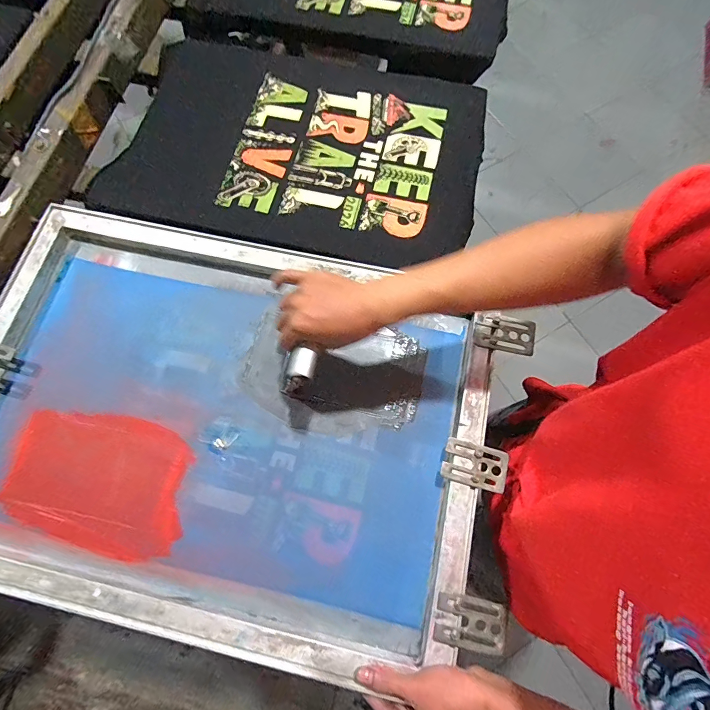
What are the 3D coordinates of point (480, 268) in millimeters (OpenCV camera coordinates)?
(123, -85, 360)

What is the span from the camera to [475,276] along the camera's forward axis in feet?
1.183

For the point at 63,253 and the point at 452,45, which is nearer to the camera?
the point at 63,253

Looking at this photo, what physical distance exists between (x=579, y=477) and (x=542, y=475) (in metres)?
0.074

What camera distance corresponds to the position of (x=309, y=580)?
1.491ft

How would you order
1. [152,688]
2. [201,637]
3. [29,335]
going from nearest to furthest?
[201,637] → [29,335] → [152,688]

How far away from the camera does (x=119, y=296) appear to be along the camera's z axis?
568 mm

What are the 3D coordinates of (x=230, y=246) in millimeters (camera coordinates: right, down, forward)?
(-190, -166, 560)

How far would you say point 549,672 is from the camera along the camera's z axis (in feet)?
2.314

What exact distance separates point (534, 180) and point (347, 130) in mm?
1476

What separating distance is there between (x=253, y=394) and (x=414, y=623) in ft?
1.146

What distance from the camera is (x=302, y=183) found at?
0.630 metres

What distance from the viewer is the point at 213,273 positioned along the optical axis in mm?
575

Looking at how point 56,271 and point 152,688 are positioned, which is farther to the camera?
point 152,688

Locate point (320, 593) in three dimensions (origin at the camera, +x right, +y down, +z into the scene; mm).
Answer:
(-42, 293, 452)

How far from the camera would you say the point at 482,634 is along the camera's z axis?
0.413m

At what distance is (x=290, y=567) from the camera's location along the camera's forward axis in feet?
1.500

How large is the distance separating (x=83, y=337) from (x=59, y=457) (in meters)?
0.172

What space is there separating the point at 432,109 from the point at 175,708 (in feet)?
5.877

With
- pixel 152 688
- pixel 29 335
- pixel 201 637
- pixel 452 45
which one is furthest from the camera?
pixel 152 688

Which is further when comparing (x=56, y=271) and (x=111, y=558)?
(x=56, y=271)

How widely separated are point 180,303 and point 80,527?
0.326 metres

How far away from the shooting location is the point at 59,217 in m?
0.576
